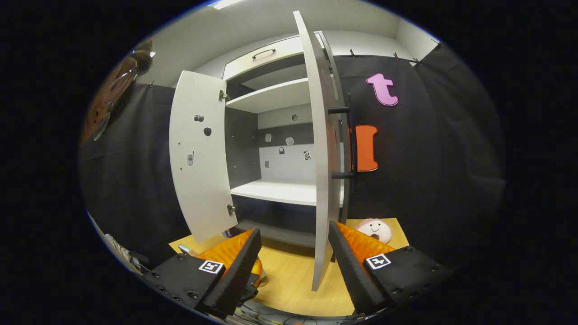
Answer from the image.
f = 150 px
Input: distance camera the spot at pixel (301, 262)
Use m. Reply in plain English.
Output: Judging by eye, the spot at pixel (301, 262) is 0.556 m from the camera.
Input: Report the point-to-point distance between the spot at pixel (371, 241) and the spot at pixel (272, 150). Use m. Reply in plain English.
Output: The Euclidean distance from the spot at pixel (371, 241) to the spot at pixel (272, 150) measures 0.802 m.
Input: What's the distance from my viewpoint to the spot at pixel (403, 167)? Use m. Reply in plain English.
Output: Measured from the camera, the spot at pixel (403, 167) is 0.722 m away.
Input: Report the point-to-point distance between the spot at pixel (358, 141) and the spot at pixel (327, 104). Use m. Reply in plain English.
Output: As the crow flies, the spot at pixel (358, 141) to the spot at pixel (327, 104) is 0.762 m.
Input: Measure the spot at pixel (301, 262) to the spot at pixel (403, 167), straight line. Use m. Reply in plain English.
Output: The vector from the spot at pixel (301, 262) to the spot at pixel (403, 167) has a length of 0.880 m.
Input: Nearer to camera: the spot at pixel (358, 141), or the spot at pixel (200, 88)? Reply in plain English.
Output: From the camera's viewpoint, the closer of the spot at pixel (358, 141) and the spot at pixel (200, 88) is the spot at pixel (200, 88).
